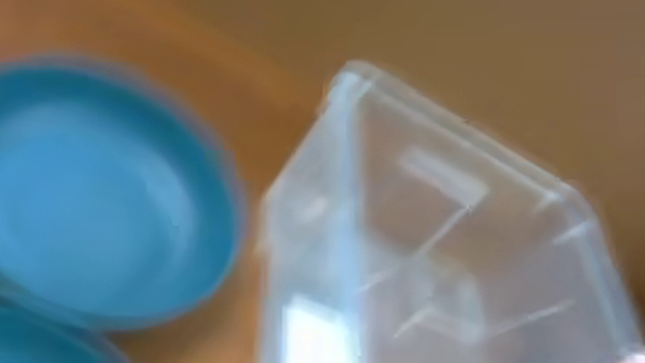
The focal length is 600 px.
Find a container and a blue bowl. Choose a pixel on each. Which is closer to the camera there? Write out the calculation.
Container: at (449, 314), depth ≈ 55.3 cm
Blue bowl: at (87, 213), depth ≈ 41.0 cm
Depths: 41.0 < 55.3
Closer to the camera: blue bowl
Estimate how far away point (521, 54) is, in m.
0.584
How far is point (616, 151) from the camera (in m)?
0.661
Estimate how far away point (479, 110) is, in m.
0.641
